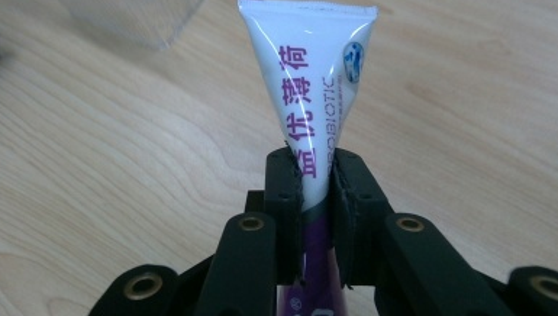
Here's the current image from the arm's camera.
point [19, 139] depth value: 222mm.
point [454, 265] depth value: 58mm.
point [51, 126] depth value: 223mm.
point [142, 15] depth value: 205mm.
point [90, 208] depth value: 199mm.
